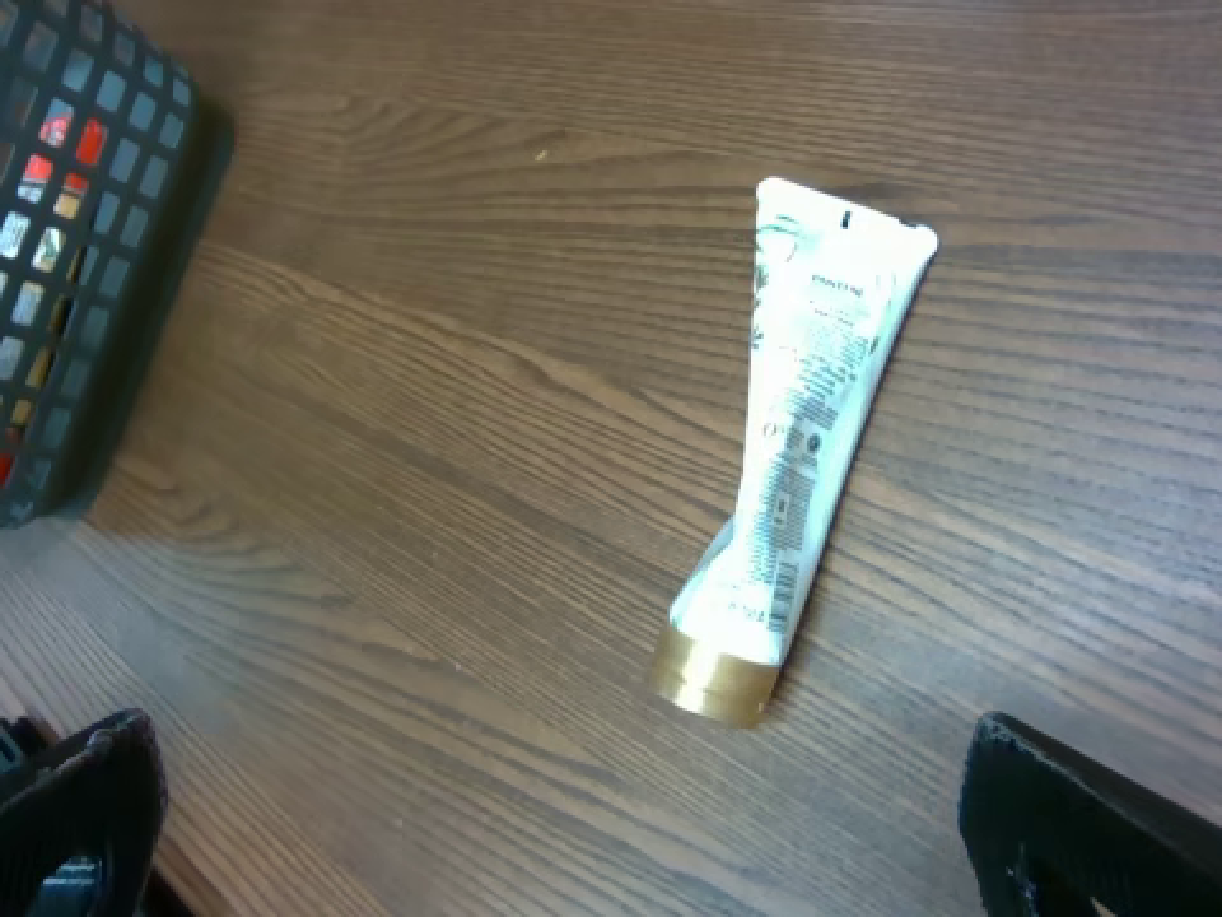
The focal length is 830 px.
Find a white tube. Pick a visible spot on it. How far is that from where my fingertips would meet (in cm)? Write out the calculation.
Where the fingertips would meet: at (555, 758), depth: about 9.5 cm
White tube: at (846, 258), depth: about 31.5 cm
Ahead = object depth - fingertip depth = 31.5 - 9.5 = 22.0 cm
Right of the fingertips: about 11.1 cm
Down from the fingertips: about -11.0 cm
Distance = sqrt(ahead^2 + right^2 + down^2) = sqrt(22.0^2 + 11.1^2 + (-11.0)^2) = 27.0 cm
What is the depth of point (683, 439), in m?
0.38
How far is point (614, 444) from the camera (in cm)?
39.5
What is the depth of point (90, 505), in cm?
60.2
